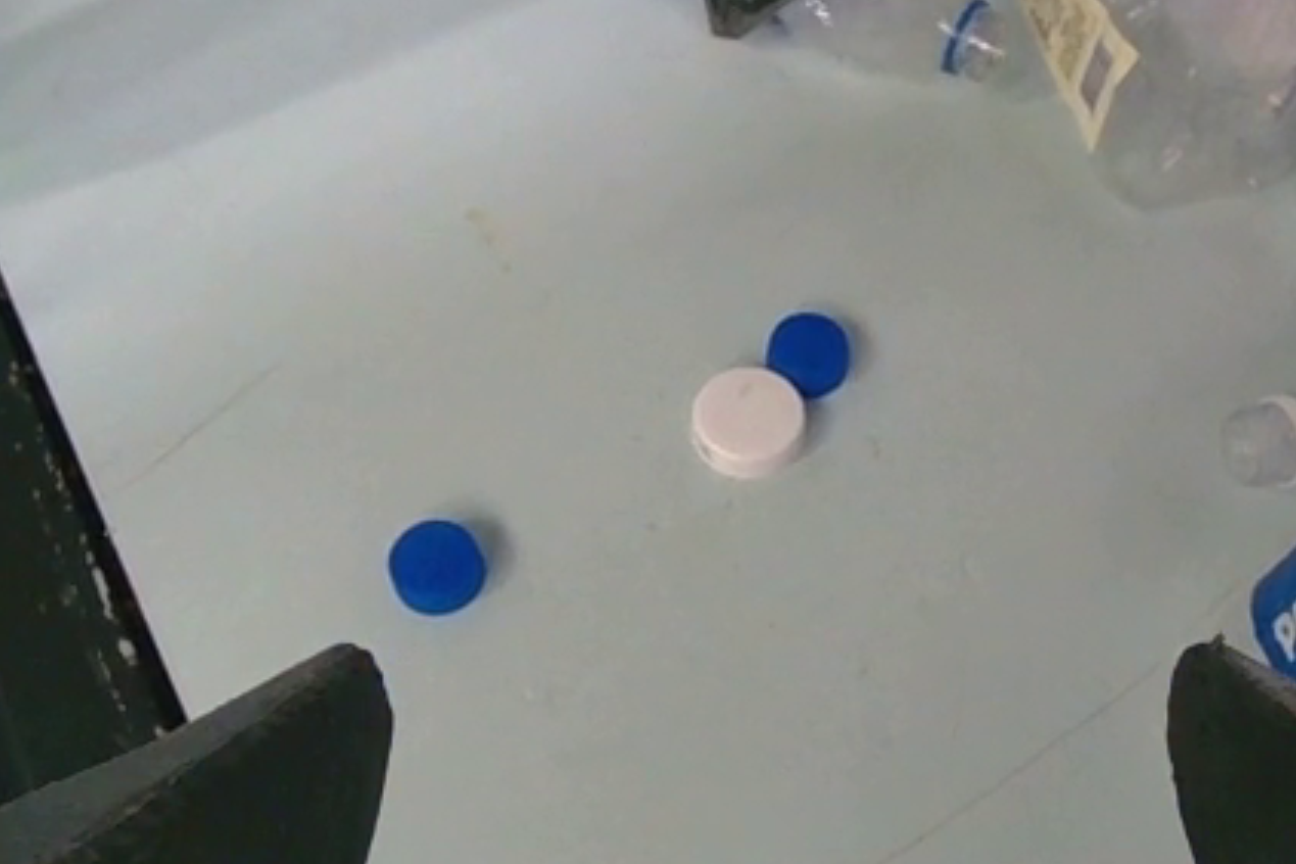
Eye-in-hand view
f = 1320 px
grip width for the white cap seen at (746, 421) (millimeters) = 38
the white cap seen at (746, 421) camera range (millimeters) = 461
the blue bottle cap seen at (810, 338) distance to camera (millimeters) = 480
